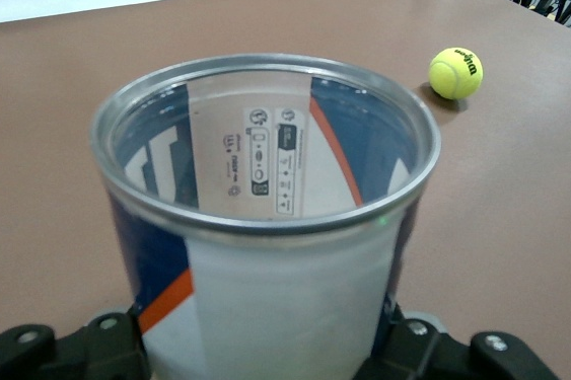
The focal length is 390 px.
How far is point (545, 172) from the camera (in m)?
0.452
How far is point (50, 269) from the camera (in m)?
0.256
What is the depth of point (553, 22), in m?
0.897
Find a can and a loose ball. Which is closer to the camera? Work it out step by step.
Can: at (274, 288), depth ≈ 8.6 cm
Loose ball: at (454, 73), depth ≈ 49.4 cm
Comparison: 8.6 < 49.4
Closer to the camera: can
